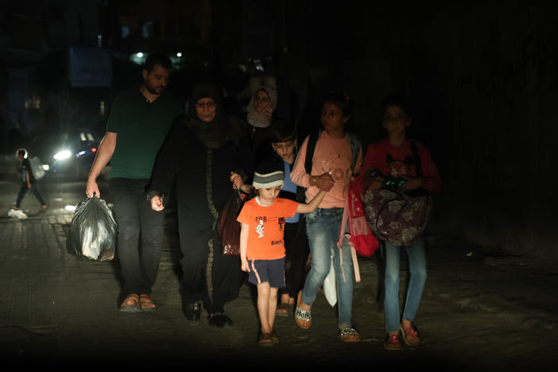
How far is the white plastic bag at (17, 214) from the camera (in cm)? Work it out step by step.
Opposite edges: (7, 213), (27, 215)
True span: about 38.0 cm
Span in pixels = sqrt((27 - 7)^2 + (215 - 213)^2) = 20 px
Focal length: about 1500 px
Depth = focal length * true span / span in pixels = 1500 * 38.0 / 20 = 2850.0 cm
